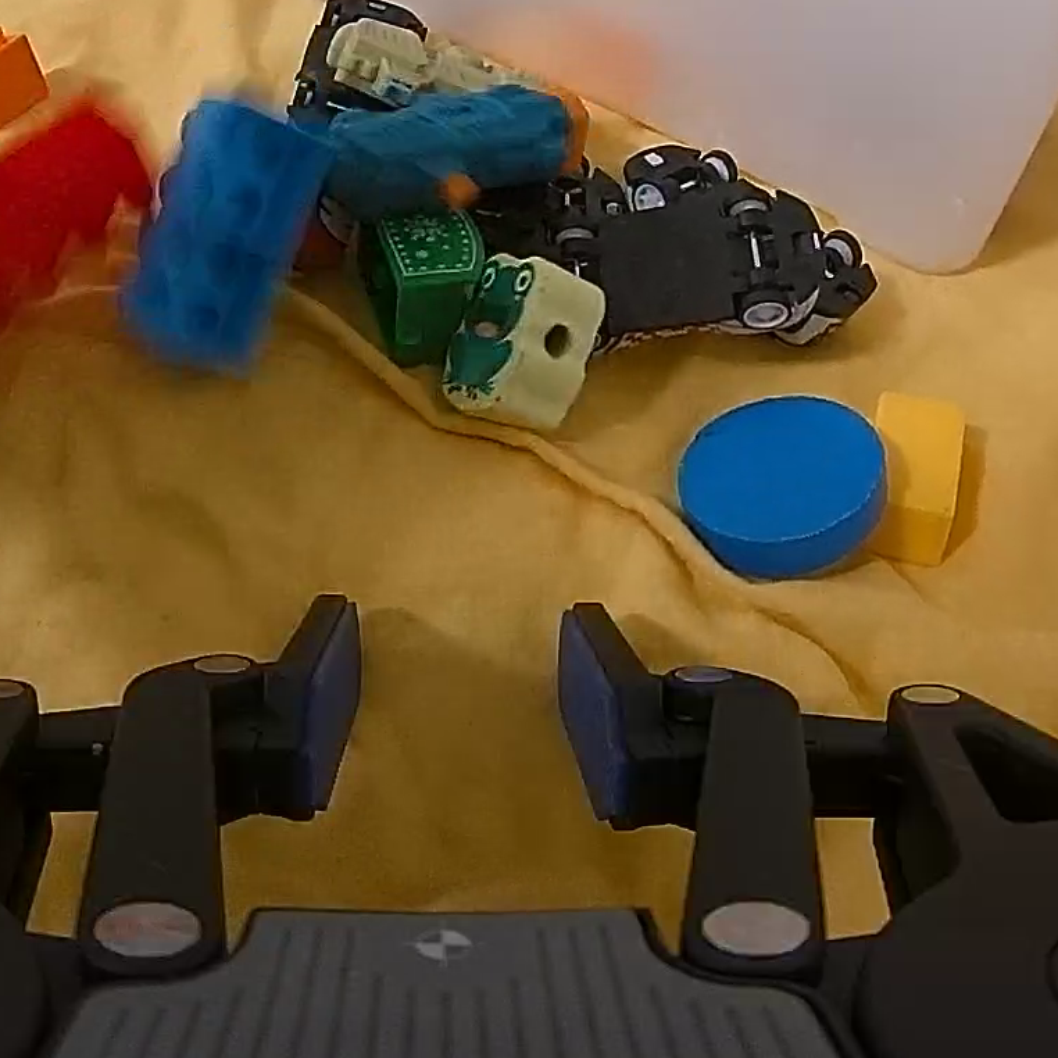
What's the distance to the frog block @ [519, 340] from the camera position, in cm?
17.7
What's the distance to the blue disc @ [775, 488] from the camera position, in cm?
16.9
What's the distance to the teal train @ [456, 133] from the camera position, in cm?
19.7
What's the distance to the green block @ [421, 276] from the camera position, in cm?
18.4
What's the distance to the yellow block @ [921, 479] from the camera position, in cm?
17.2
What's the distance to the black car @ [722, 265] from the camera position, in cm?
19.6
